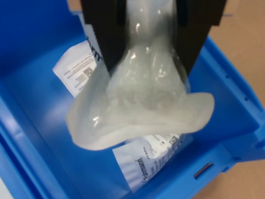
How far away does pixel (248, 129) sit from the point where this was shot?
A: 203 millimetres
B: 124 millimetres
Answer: A
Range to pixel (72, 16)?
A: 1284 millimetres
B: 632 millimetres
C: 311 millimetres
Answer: C
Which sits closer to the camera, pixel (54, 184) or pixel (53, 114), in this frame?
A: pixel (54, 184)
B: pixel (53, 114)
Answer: A
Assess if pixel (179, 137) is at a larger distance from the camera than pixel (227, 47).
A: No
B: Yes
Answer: A
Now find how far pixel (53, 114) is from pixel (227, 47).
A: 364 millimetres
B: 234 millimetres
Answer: B
